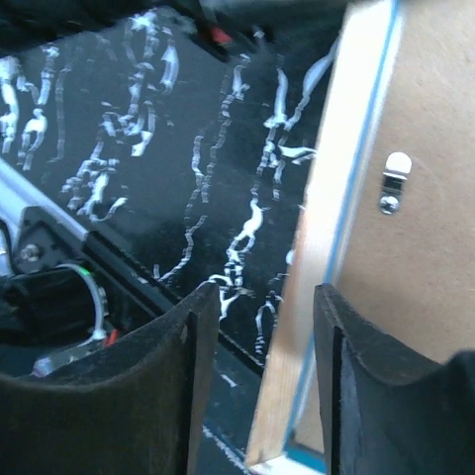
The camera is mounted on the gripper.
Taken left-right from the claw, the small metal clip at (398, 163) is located 62 mm right.
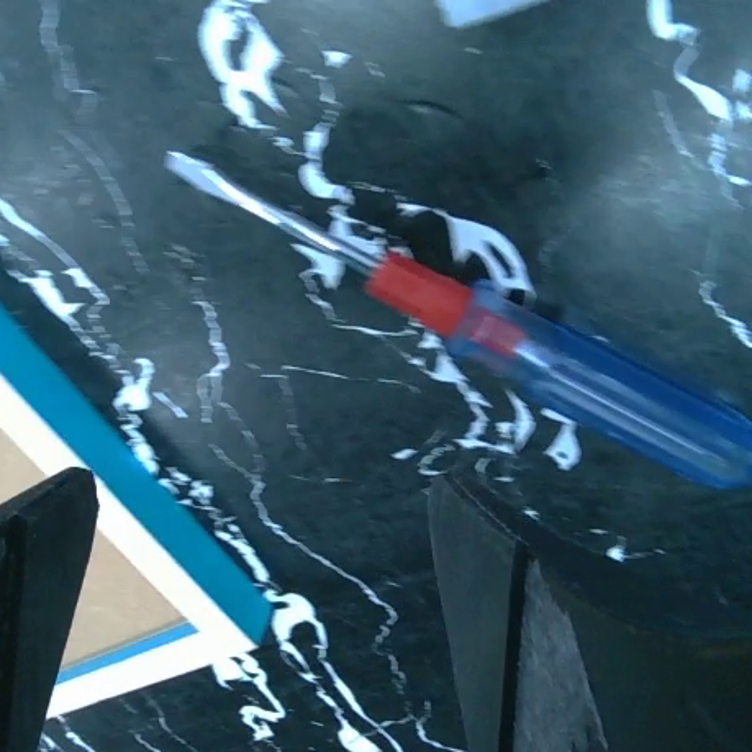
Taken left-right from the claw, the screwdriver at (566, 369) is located 74 mm right.
